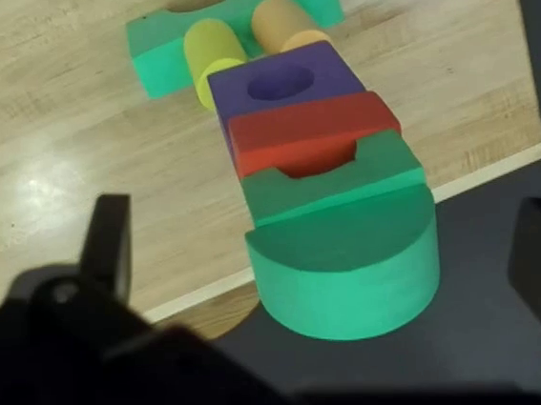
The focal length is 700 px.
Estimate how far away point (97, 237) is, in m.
0.13
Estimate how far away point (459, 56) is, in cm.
63.8
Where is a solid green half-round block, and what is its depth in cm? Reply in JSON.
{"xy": [344, 260], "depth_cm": 27.3}
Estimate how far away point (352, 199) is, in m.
0.30
